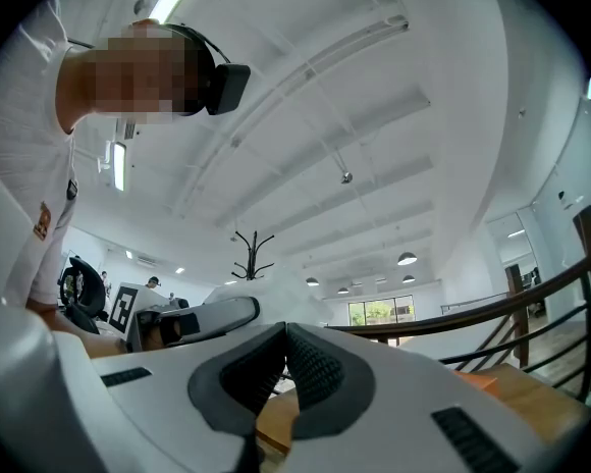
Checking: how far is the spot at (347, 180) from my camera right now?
The spot at (347, 180) sits about 2402 millimetres away.
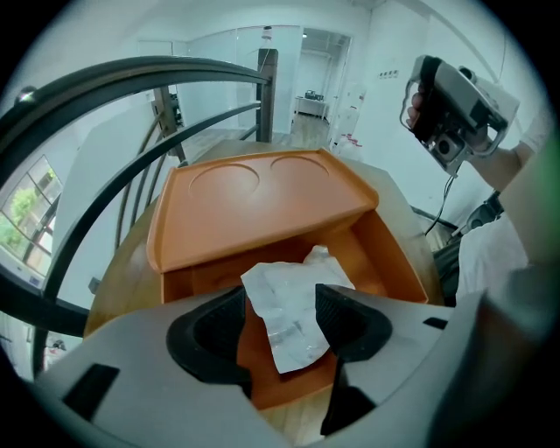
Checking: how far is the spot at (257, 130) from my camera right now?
The spot at (257, 130) sits about 999 millimetres away.
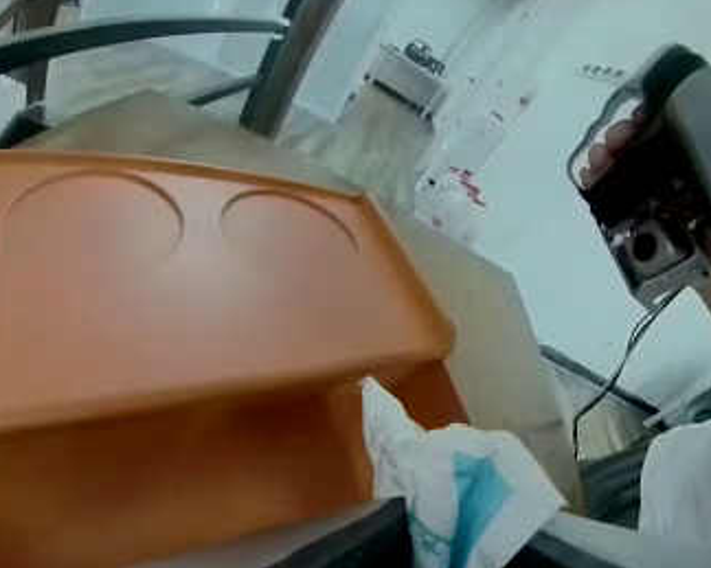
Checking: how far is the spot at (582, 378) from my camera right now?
The spot at (582, 378) sits about 1900 millimetres away.
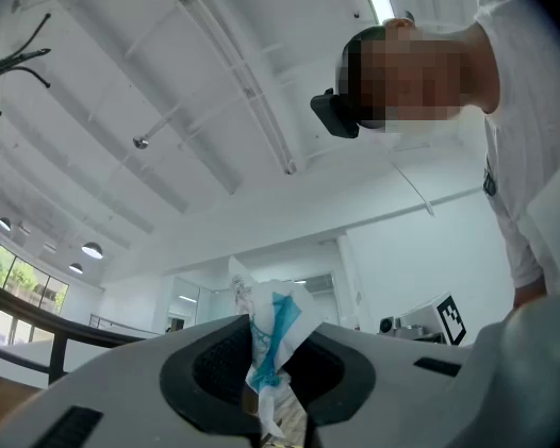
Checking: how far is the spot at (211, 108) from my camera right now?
The spot at (211, 108) sits about 2189 millimetres away.
